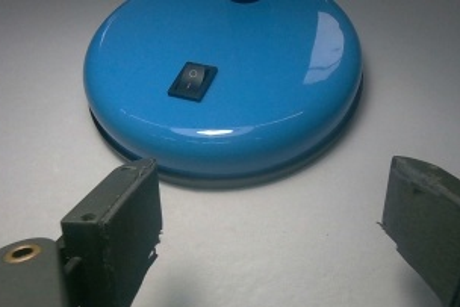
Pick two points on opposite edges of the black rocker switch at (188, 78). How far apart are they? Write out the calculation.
Physical span ~ 1.5 cm
Edge pixels: (178, 72), (206, 89)
Span in the image = sqrt((206 - 178)**2 + (89 - 72)**2) = 33 px
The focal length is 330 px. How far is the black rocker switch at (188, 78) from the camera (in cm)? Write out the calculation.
Distance from the camera = focal length * physical span / span in the image = 330 * 1.5 / 33 = 15.0 cm
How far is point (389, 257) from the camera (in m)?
0.126
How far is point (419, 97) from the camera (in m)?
0.170
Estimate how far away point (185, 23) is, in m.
0.165
